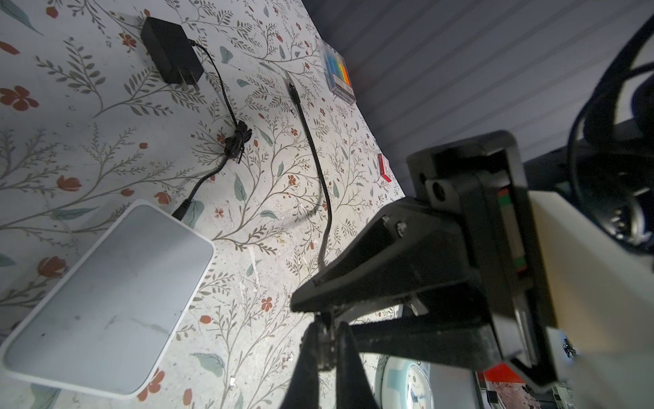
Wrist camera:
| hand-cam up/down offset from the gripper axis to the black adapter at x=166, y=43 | 4.7 inches up. |
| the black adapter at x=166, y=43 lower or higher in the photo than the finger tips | Higher. |
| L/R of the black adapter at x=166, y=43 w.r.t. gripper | Left. |
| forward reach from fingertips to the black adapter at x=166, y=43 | 8.2 inches. |
